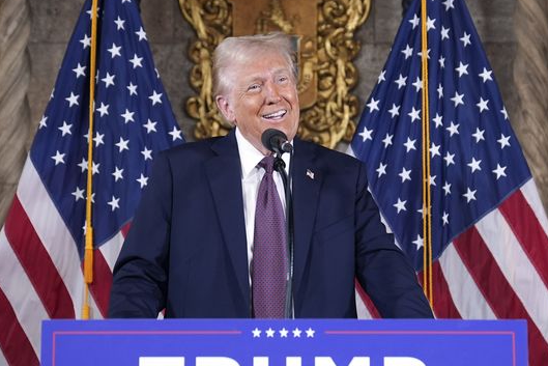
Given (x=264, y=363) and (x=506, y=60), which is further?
(x=506, y=60)

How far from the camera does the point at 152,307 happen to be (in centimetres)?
355

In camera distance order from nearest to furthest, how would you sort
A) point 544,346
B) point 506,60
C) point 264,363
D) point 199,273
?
1. point 264,363
2. point 199,273
3. point 544,346
4. point 506,60

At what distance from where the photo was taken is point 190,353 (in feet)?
9.13

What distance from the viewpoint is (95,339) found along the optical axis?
282 centimetres

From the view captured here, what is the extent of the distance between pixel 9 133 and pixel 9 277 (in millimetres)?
909

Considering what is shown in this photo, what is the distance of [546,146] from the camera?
5.82 meters

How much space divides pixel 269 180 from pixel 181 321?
957 mm

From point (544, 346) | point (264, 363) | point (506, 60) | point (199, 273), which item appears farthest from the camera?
point (506, 60)

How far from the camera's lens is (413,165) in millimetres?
5335

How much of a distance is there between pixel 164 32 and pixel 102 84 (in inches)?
43.9

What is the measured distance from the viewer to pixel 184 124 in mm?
6470

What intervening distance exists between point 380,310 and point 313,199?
376 mm

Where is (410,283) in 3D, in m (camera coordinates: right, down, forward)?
(0.39, 0.28, 3.67)

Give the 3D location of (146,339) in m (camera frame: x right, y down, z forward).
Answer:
(-0.27, 0.34, 2.80)

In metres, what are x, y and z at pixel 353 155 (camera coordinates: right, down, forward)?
(0.33, -0.12, 5.41)

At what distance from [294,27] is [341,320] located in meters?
3.82

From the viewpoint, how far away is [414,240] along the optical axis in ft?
17.4

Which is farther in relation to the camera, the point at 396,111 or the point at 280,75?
the point at 396,111

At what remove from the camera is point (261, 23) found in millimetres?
6474

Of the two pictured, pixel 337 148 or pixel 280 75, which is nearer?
pixel 280 75

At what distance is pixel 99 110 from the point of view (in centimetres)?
543

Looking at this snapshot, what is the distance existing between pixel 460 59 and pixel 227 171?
1869mm
